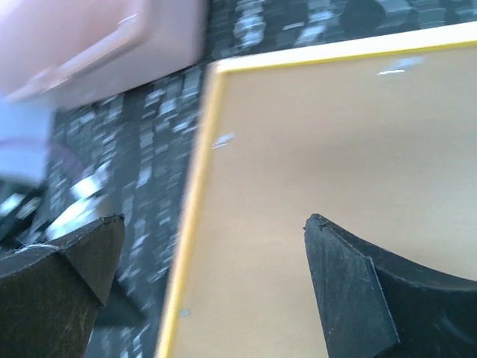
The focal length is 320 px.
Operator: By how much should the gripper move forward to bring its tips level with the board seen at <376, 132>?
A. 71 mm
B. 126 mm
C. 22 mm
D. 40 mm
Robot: B
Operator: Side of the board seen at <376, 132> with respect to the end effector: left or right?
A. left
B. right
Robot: B
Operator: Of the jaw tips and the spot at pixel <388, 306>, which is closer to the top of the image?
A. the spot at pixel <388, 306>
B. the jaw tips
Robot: B
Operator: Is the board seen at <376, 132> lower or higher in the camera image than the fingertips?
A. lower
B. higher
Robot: B
